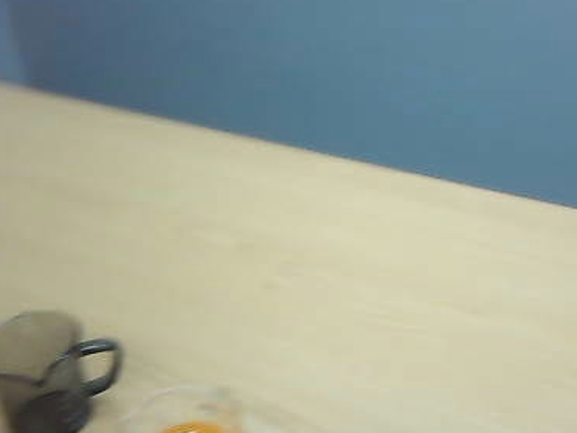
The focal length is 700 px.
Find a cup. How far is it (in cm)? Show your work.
Pixel: (28, 354)
Opposite edges: (24, 313), (84, 424)
Apparent size = √((84 − 24)² + (424 − 313)²) = 126 px
Real size ≈ 7.7 cm
Depth = focal length × real size ÷ apparent size = 700 × 7.7 ÷ 126 = 42.8 cm
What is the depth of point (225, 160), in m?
0.755
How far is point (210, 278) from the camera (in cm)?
57.4
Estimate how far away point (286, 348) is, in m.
0.504
